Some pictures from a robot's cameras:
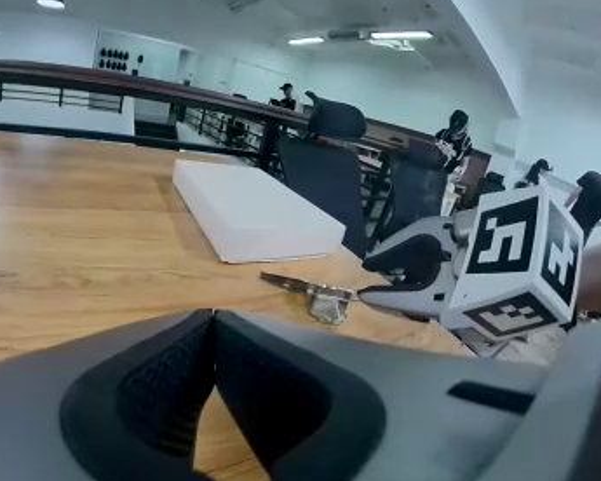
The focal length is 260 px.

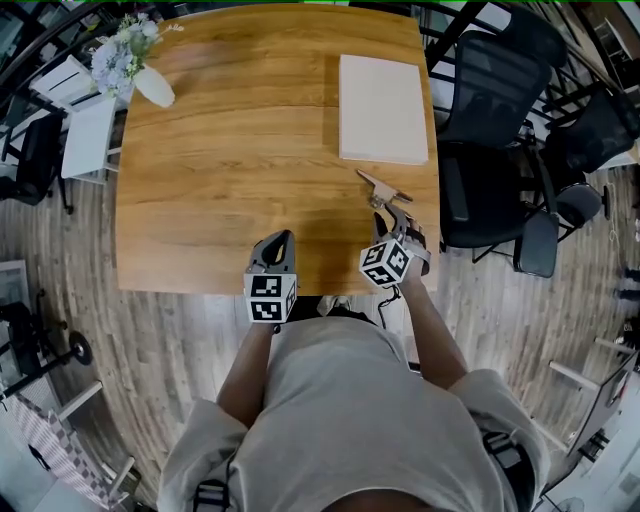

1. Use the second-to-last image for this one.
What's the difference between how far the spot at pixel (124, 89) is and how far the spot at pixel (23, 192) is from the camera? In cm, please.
About 38.2 cm further away.
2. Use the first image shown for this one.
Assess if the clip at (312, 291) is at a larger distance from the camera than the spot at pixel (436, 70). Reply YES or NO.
NO.
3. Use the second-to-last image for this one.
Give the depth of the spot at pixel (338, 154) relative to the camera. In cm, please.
That's 112.5 cm.
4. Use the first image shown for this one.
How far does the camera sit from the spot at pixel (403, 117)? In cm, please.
I'd say 502.4 cm.
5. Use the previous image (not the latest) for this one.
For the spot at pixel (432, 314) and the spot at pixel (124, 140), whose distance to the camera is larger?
It would be the spot at pixel (124, 140).
